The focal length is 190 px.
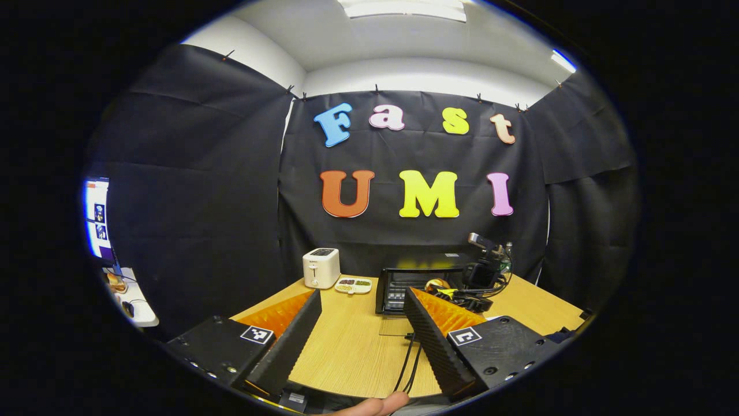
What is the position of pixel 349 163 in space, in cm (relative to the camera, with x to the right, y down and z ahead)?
(-10.2, -31.6, 102.0)

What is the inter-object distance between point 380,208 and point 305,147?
0.632 meters

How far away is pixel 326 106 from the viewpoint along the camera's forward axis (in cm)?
105.4

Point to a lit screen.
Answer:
[94,216]

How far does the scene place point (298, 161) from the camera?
100.9cm

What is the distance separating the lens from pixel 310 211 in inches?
39.18

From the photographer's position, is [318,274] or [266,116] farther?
[266,116]

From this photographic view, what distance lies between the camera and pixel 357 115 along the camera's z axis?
3.386ft

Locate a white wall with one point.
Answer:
(428, 72)

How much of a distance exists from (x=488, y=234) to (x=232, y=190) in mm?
1324

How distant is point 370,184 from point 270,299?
0.779 m

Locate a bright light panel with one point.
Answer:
(404, 8)

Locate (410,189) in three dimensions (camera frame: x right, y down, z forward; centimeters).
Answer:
(22.6, -13.9, 95.0)

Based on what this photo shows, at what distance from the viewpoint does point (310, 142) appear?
3.432ft

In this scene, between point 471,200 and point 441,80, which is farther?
point 441,80

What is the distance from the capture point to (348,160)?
102.2 cm

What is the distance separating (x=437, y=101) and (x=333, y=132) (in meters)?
0.754

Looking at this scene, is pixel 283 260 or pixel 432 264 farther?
pixel 283 260

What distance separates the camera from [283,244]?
0.985m

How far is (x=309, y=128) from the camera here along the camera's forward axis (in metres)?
1.057

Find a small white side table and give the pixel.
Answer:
[138,308]
